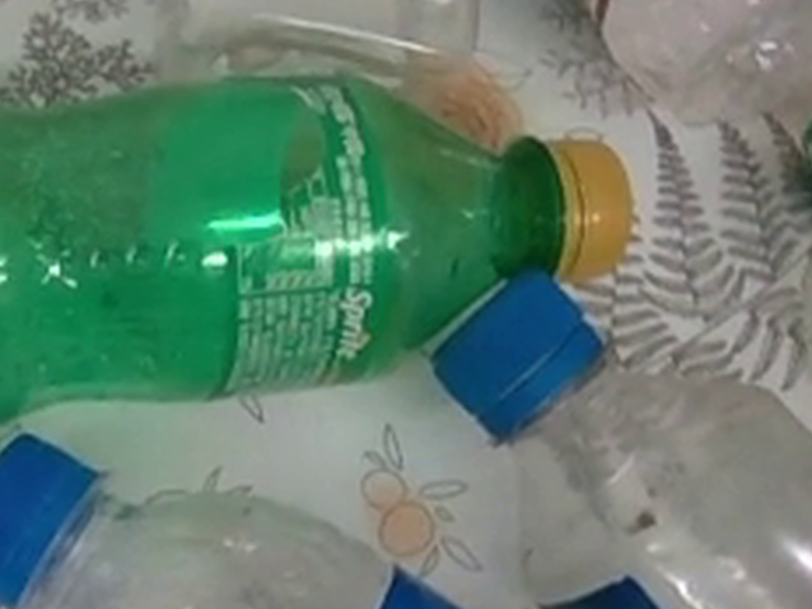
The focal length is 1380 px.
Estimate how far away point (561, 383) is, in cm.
26.8
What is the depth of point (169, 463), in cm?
29.1
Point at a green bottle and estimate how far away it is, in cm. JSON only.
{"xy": [159, 253], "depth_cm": 24.2}
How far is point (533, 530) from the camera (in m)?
0.278
